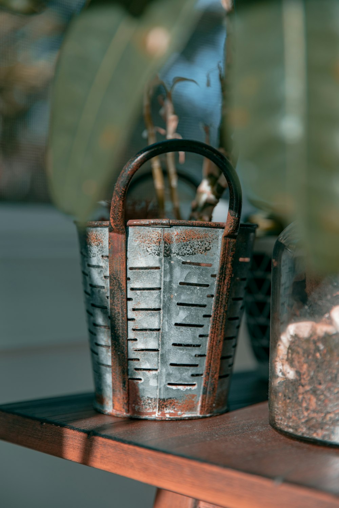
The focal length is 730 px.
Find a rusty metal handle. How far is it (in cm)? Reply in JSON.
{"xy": [177, 147], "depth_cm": 54.6}
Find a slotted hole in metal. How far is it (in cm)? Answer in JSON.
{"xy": [194, 284], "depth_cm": 56.2}
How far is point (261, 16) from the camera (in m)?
0.342
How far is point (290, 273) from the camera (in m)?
0.552
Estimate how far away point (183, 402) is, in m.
0.572
